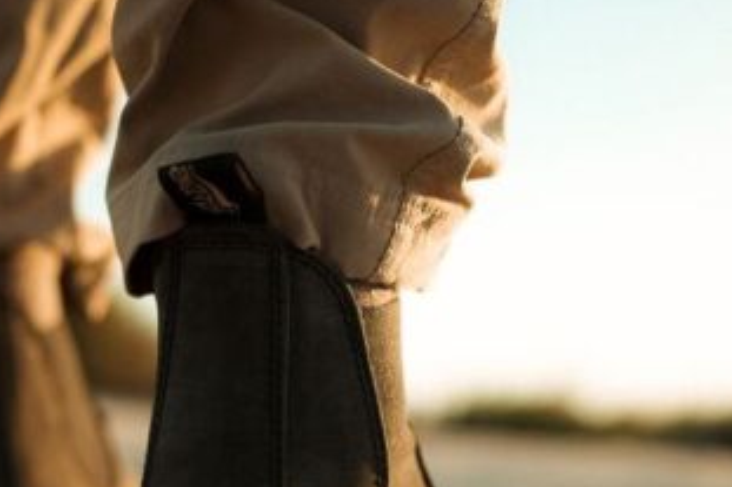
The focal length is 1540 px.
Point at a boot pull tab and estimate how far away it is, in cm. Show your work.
Location: (215, 189)
Edge pixels: (158, 175), (262, 203)
Apparent size = √((262 - 158)² + (203 - 175)²) = 108 px
Actual size ≈ 3.3 cm
Distance from the camera = focal length · actual size / apparent size = 1540 · 3.3 / 108 = 47.1 cm
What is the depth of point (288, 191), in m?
0.466
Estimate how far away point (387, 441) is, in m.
0.505
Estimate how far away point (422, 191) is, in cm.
49.6
